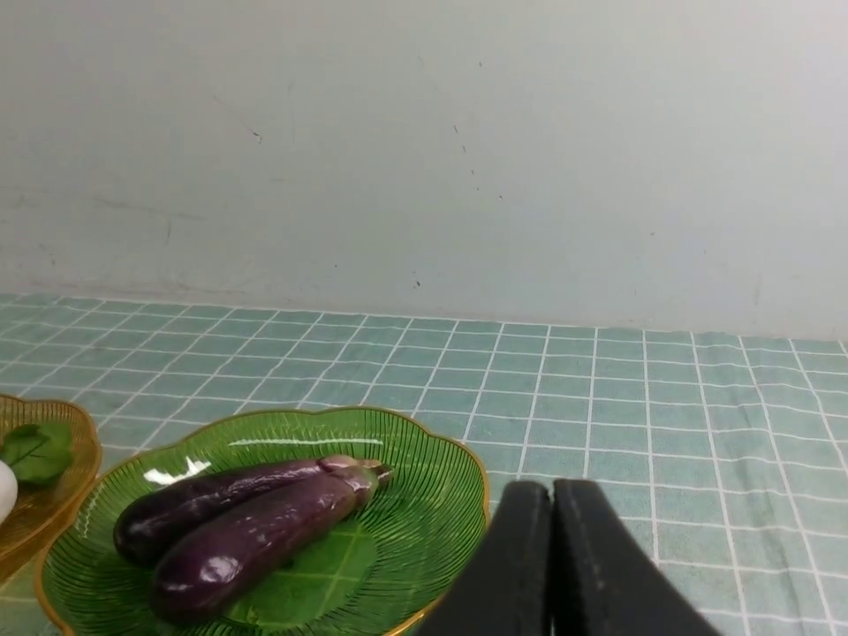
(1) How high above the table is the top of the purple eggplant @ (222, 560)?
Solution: 47mm
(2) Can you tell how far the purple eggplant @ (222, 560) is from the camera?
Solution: 437mm
